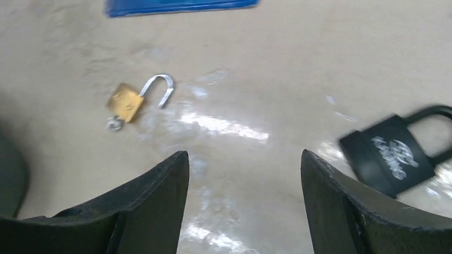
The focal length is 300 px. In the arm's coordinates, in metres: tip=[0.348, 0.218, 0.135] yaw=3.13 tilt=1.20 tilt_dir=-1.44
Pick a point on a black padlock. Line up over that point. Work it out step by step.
Black padlock: pixel (387, 159)
Going straight down, the gripper lands at: (289, 180)
Gap right in the image ≈ 0.076 m
Gap up in the image ≈ 0.010 m
Image right, in the arm's axes = (cos(yaw), sin(yaw)) = (cos(3.13), sin(3.13)) = (-1.000, 0.012)
Image up, in the arm's axes = (-sin(yaw), cos(yaw)) = (-0.012, -1.000)
Move = gap right × image right + gap up × image up = 0.076 × (-1.000, 0.012) + 0.010 × (-0.012, -1.000) = (-0.076, -0.009) m
New position = tip + move = (0.348, 0.218) + (-0.076, -0.009) = (0.272, 0.209) m
Length of the move = √((-0.076)² + (-0.009)²) = 0.077 m
Lined up to begin with (within 0.02 m)? 0.077 ≥ 0.02, so no
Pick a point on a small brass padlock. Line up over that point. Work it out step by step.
Small brass padlock: pixel (125, 102)
Going straight down, the gripper lands at: (289, 180)
Gap right in the image ≈ -0.170 m
Gap up in the image ≈ 0.085 m
Image right, in the arm's axes = (cos(yaw), sin(yaw)) = (cos(3.13), sin(3.13)) = (-1.000, 0.012)
Image up, in the arm's axes = (-sin(yaw), cos(yaw)) = (-0.012, -1.000)
Move = gap right × image right + gap up × image up = -0.170 × (-1.000, 0.012) + 0.085 × (-0.012, -1.000) = (0.169, -0.087) m
New position = tip + move = (0.348, 0.218) + (0.169, -0.087) = (0.517, 0.131) m
Length of the move = √(0.169² + (-0.087)²) = 0.190 m
Lined up to begin with (within 0.02 m)? 0.190 ≥ 0.02, so no
